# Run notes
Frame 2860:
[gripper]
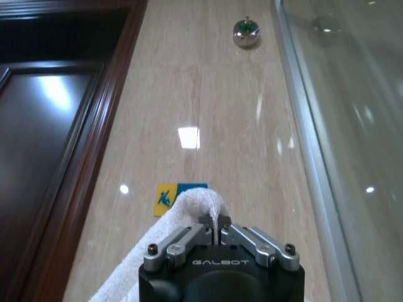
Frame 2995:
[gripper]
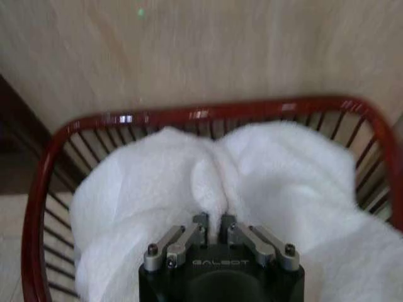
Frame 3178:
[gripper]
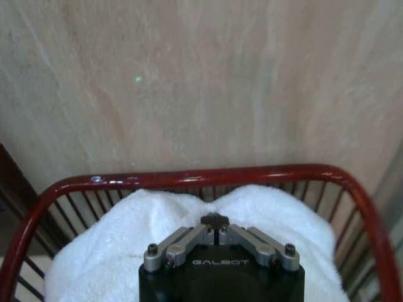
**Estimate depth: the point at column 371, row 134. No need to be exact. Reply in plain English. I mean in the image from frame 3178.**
Close to 0.26 m.

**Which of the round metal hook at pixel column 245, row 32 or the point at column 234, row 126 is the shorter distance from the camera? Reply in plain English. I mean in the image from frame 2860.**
The point at column 234, row 126, I think.

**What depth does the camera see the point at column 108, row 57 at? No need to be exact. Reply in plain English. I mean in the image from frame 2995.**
It's roughly 0.26 m from the lens.

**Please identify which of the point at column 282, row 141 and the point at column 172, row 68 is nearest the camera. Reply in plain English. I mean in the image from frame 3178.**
Going with the point at column 172, row 68.

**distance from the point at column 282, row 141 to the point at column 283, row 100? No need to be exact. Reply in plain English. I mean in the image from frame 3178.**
It's about 0.05 m.

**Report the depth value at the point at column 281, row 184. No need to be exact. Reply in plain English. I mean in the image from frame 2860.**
Its depth is about 0.37 m.

